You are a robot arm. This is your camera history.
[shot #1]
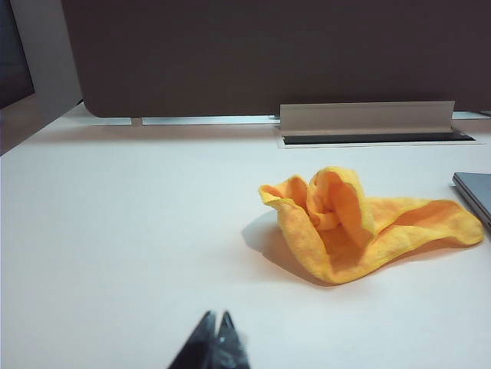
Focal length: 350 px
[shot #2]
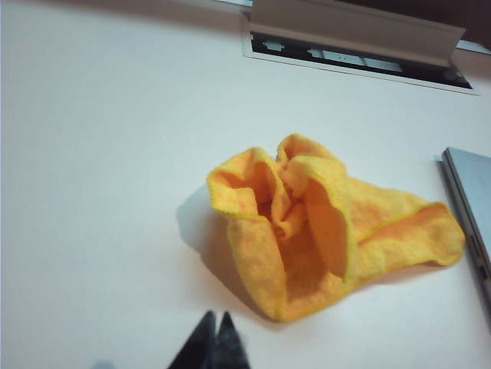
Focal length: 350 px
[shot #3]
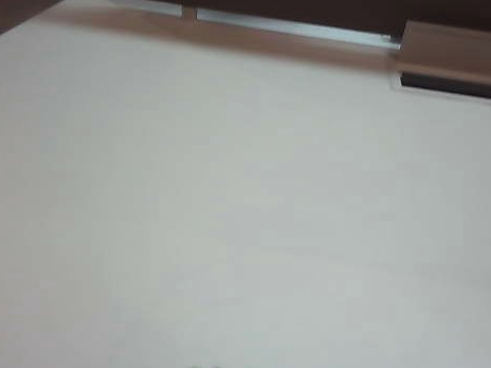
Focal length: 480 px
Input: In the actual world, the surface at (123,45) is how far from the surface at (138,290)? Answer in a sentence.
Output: Taking depth into account, the surface at (123,45) and the surface at (138,290) are 44.3 cm apart.
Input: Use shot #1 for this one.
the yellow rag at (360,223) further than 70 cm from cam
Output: No
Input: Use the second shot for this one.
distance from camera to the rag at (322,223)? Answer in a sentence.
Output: Measured from the camera, the rag at (322,223) is 26.5 cm away.
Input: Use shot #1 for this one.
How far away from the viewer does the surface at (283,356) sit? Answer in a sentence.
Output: The surface at (283,356) lies at roughly 26.8 cm from the camera.
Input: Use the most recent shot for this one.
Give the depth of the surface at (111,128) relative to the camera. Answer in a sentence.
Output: Looking through the camera, the surface at (111,128) is about 47.1 cm away.
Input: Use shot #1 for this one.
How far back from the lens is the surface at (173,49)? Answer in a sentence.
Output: As far as I can tell, the surface at (173,49) is 71.2 cm from the camera.
